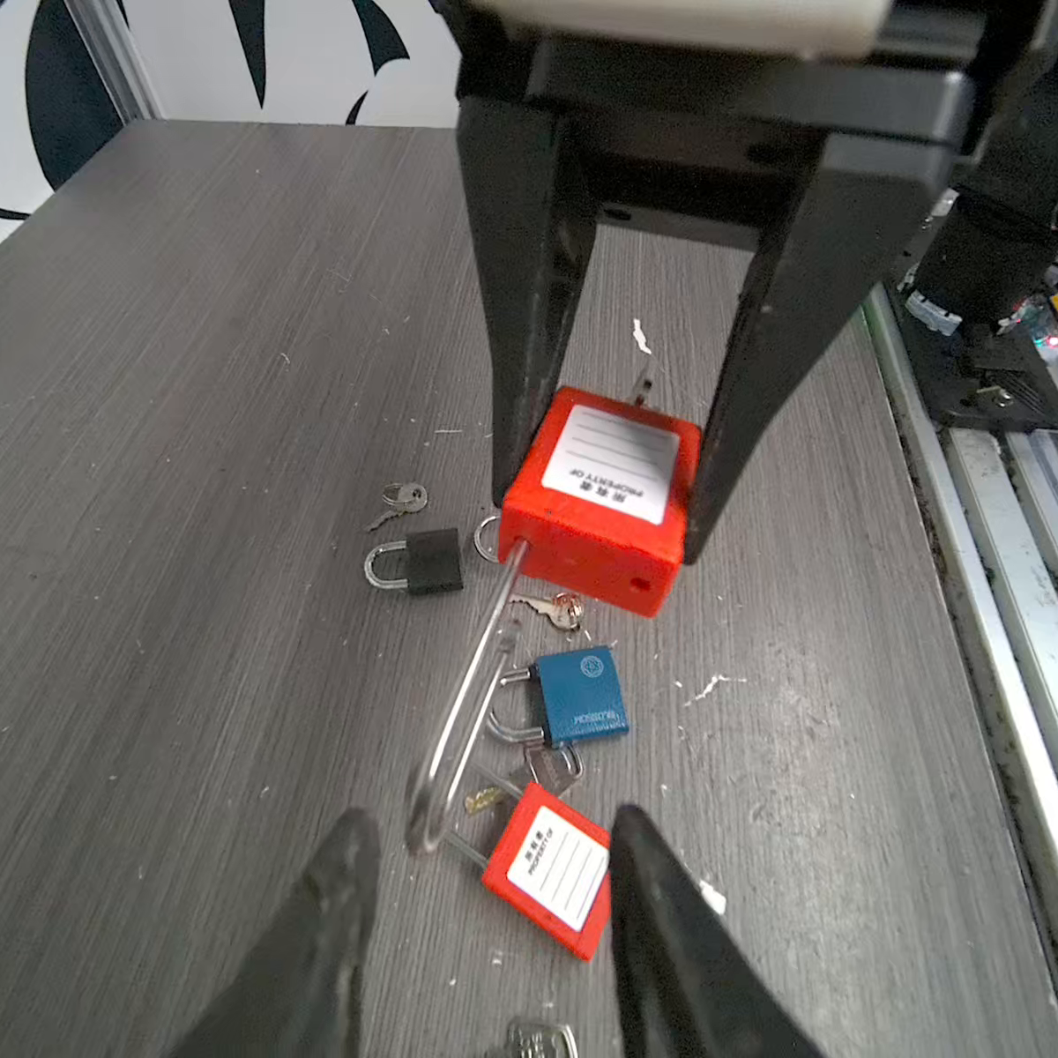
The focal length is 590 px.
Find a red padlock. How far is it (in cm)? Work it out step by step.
Position in the image: (599, 497)
Endpoints: (572, 589), (636, 406)
Size in pixels = √((636 - 572)² + (589 - 406)²) = 194 px
True size ≈ 4.5 cm
Distance = focal length × true size / size in pixels = 590 × 4.5 / 194 = 13.7 cm
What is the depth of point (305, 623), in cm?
30.2
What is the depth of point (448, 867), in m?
0.238
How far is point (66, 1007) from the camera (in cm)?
22.0
